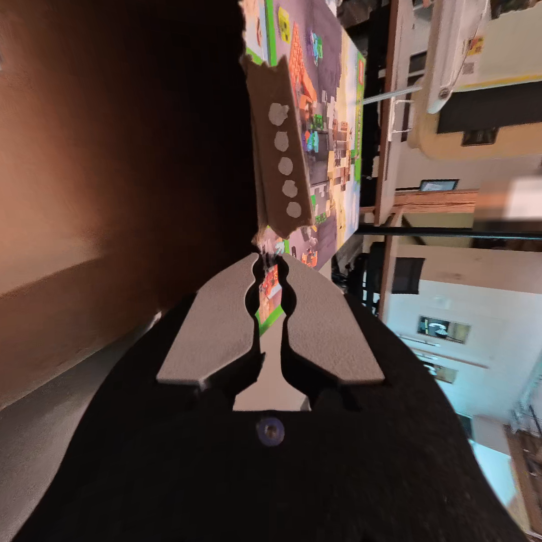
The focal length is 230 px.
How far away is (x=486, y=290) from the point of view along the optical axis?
12.558 ft

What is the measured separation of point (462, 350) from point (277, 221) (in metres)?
5.877

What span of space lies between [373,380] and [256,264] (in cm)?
7.2

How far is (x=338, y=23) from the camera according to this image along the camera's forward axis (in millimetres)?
170

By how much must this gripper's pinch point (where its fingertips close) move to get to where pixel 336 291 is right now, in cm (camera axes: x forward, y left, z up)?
(-4.7, -2.8, -1.7)

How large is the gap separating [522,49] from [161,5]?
1.232ft

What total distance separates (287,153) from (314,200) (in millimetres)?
80

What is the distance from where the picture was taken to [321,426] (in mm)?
50

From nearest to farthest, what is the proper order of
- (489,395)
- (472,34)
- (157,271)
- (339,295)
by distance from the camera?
1. (339,295)
2. (157,271)
3. (472,34)
4. (489,395)

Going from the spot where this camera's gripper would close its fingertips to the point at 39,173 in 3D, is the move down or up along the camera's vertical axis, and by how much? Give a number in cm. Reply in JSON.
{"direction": "up", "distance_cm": 4.0}

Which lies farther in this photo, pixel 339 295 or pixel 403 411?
pixel 339 295

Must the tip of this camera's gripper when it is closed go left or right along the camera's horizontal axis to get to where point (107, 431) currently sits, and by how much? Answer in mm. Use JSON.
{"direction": "left", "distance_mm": 38}

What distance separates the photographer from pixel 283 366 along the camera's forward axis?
0.252 feet

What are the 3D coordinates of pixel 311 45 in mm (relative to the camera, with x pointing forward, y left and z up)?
(140, -25, 139)

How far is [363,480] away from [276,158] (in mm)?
113

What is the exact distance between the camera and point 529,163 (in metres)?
4.604

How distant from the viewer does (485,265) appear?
4417 millimetres

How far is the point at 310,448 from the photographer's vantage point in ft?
0.154

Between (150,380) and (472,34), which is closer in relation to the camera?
(150,380)

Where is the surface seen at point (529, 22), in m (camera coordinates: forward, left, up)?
(0.246, -0.279, 0.269)

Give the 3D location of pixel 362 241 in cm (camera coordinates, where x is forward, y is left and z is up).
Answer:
(442.9, -179.0, 57.5)

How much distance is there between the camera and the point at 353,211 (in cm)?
28.5

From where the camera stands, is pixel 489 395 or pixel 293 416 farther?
pixel 489 395

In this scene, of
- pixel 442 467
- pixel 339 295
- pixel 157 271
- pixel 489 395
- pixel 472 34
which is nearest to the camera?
pixel 442 467

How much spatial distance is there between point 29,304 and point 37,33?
0.423ft

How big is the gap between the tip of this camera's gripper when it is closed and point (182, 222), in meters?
0.089

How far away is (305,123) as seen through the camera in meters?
0.148
